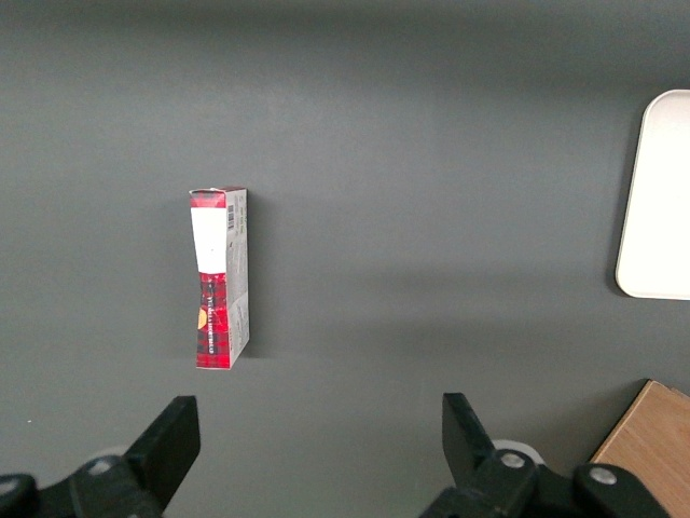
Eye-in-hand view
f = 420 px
Please tell me the depth of the surface at 373,28 as seen from the camera. Tell me briefly. -> Looks like 47.9 cm.
In three-dimensional space, how far apart are the surface at 425,313 and the surface at 318,488? Answer in a sentence. -> That's roughly 30.0 cm.
Order the surface at 425,313 and the surface at 202,253 by distance to the camera: which is closest? Answer in a sentence. -> The surface at 202,253 is closest.
Estimate the distance from the camera to the surface at 31,302. Answer in a sentence. -> I'd say 54.0 cm.
distance from camera to the surface at 658,286? Tell me briefly. -> Close to 54.1 cm.
How far away from the viewer does the surface at 69,445 sit? Tell me briefly. -> Estimated at 58.6 cm.
Say the depth of the surface at 318,488. Tell me briefly. -> Depth: 60.0 cm.
